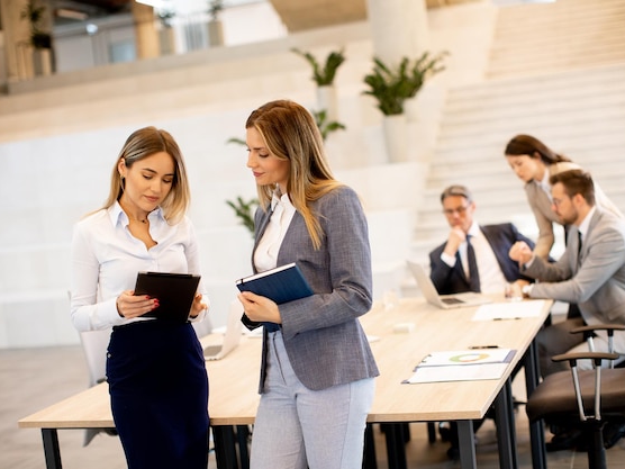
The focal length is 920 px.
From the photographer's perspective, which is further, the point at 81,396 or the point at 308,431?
the point at 81,396

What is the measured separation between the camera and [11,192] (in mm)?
12206

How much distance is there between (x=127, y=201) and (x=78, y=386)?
5.06 meters

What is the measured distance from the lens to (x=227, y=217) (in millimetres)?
10665

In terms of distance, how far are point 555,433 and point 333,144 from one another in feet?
21.5

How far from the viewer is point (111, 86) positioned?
55.0ft

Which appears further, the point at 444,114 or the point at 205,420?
the point at 444,114

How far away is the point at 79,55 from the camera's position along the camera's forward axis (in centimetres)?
1837

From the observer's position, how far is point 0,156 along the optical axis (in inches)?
496

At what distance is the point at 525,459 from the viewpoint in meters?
4.61

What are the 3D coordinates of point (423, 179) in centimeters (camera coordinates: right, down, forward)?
(129, -64, 1078)

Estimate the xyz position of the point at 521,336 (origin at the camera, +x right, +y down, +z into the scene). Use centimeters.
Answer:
(89, 44, 396)

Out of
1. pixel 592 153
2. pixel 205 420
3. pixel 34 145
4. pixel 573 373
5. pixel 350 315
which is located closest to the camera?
pixel 350 315

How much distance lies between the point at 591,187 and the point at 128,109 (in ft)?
37.7

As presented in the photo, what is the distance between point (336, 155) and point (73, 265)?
8204 mm

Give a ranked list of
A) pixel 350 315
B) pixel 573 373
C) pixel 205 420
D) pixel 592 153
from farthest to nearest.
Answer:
pixel 592 153
pixel 573 373
pixel 205 420
pixel 350 315

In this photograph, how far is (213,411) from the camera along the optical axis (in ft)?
10.4

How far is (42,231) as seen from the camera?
38.7 ft

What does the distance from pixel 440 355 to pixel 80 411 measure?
1.42m

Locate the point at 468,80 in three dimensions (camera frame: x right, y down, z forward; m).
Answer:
(2.23, -2.21, 13.27)

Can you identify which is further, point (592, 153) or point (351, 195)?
point (592, 153)

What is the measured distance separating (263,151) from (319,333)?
0.52 metres

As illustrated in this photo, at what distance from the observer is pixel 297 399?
2564mm
